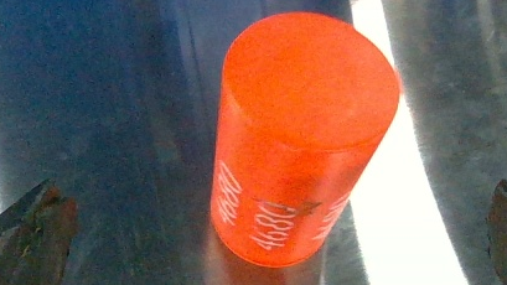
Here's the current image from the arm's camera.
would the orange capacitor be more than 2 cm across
yes
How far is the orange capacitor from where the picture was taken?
12.1 cm
